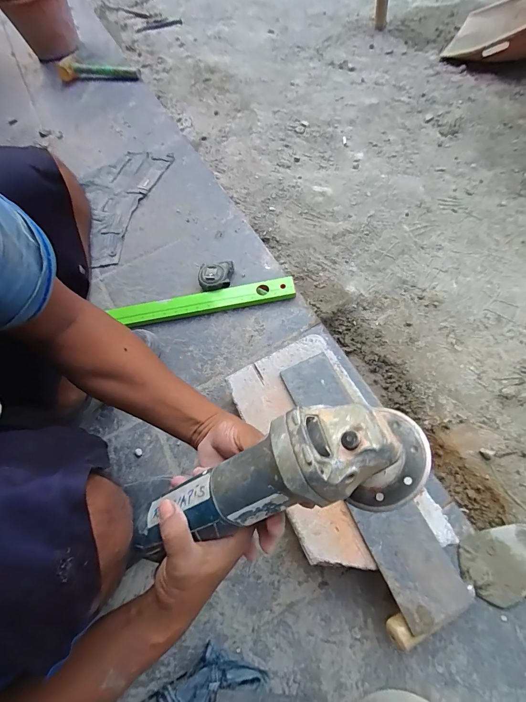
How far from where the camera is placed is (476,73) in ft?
4.261

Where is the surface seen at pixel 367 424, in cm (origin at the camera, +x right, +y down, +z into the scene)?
(8.3, 5.8, 26.2)

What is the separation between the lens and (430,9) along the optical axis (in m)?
1.649

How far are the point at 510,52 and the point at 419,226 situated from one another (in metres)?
0.993

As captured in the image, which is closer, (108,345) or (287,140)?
(108,345)

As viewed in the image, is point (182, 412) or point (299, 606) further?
point (299, 606)

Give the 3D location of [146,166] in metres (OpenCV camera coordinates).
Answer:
(-0.360, -0.570, 1.020)

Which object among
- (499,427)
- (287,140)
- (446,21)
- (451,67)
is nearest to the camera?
(499,427)

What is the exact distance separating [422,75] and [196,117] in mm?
937

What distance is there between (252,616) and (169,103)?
1755mm

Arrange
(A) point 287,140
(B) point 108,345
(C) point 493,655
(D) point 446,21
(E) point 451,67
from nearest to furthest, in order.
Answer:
(B) point 108,345
(C) point 493,655
(A) point 287,140
(E) point 451,67
(D) point 446,21

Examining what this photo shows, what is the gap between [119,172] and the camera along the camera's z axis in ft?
3.356

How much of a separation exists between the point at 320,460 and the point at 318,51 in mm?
2005

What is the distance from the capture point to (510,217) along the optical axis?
92.9 cm

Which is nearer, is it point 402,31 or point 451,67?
point 451,67

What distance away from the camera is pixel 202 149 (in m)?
1.193

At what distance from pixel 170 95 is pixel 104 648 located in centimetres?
180.6

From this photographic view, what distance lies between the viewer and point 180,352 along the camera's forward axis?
728mm

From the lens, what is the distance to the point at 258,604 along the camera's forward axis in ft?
1.704

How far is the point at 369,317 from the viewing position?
0.799m

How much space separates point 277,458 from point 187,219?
0.812m

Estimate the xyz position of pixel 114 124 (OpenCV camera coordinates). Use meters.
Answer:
(-0.525, -0.800, 1.162)

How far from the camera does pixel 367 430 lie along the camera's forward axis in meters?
0.259
